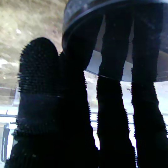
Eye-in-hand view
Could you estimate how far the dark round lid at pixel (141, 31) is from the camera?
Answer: Roughly 87 mm.
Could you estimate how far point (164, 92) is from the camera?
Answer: Roughly 260 mm.
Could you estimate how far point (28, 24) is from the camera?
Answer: Roughly 118 mm.
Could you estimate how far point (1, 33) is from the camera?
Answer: Roughly 132 mm.
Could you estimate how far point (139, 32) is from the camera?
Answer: Roughly 88 mm.
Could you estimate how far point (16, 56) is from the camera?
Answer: Roughly 168 mm.
